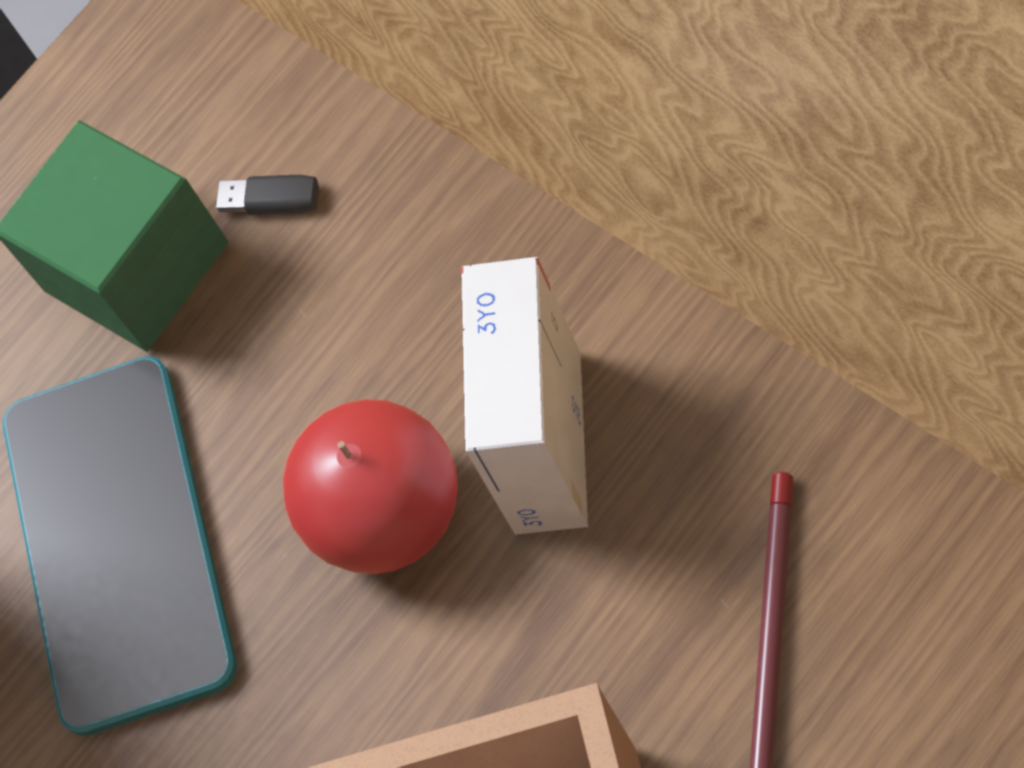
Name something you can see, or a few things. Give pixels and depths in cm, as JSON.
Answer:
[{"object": "block", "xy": [112, 235], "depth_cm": 94.4}, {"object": "USB stick", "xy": [269, 195], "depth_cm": 99.1}]

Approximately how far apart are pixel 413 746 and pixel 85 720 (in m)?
0.160

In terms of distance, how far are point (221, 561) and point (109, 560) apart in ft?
0.137

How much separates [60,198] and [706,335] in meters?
0.250

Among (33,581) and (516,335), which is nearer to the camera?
(516,335)

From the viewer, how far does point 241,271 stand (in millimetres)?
991

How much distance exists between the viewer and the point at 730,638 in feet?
2.908

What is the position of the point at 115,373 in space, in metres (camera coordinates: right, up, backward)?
(-0.153, 0.004, -0.974)

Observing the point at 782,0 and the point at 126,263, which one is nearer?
the point at 782,0

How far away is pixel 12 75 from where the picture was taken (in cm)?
152.9

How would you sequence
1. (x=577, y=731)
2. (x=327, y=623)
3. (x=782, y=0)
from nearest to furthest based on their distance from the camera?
(x=782, y=0)
(x=577, y=731)
(x=327, y=623)

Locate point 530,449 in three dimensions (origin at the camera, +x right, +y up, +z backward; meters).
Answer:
(0.006, -0.022, -0.849)

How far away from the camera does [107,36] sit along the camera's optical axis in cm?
105.2

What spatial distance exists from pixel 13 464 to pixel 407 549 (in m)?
0.175

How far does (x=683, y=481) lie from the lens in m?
0.914

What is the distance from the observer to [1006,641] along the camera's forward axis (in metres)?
0.865

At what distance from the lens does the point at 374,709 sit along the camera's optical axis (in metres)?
0.904

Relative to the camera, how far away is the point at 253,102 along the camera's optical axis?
1.022 m
